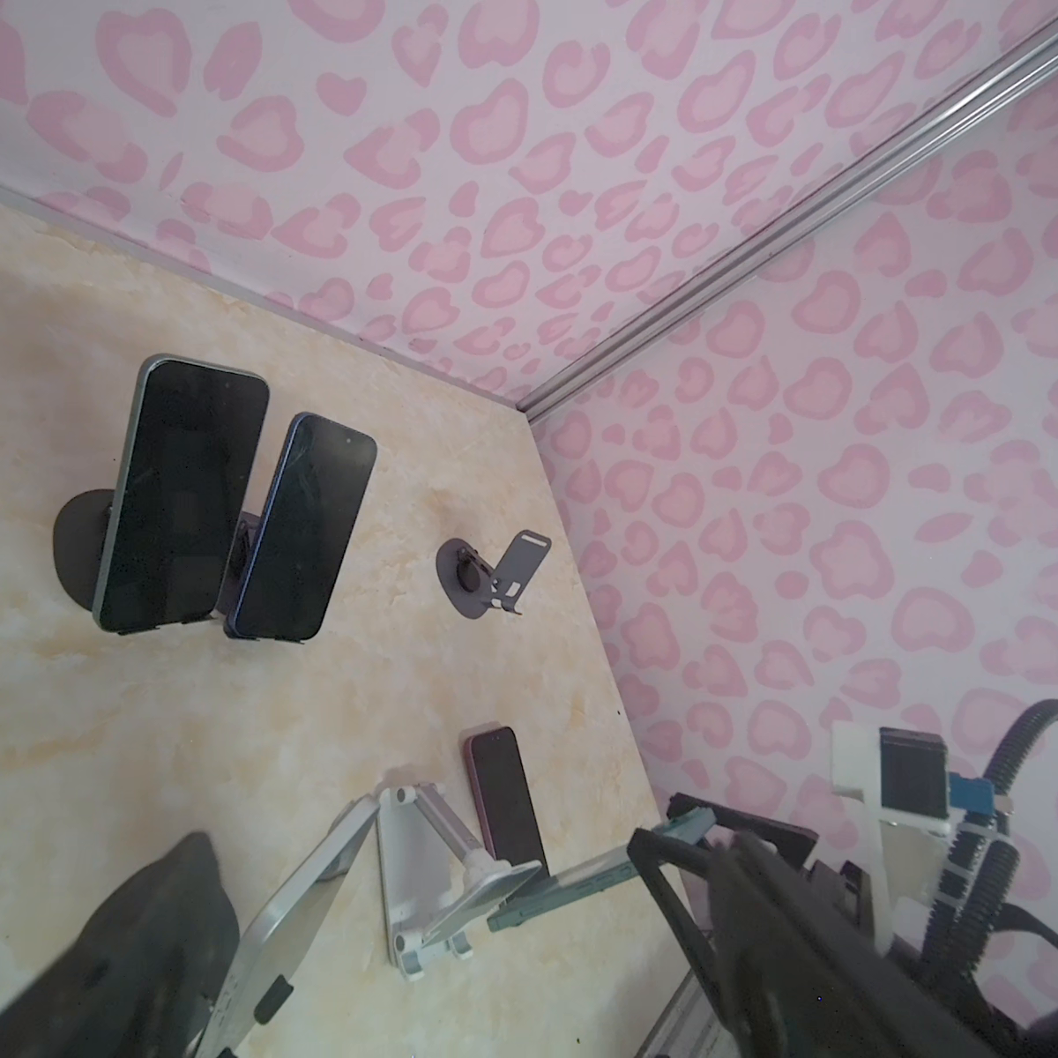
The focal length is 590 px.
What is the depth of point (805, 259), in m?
0.745
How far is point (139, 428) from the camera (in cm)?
28.9
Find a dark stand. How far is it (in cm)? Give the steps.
Location: (84, 519)
Edges: (67, 593), (87, 491)
Size in pixels = √((87 - 67)² + (593 - 491)²) = 104 px
Real size ≈ 6.3 cm
Distance from the camera = focal length · real size / size in pixels = 590 · 6.3 / 104 = 35.7 cm
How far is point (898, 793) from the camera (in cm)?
26.6
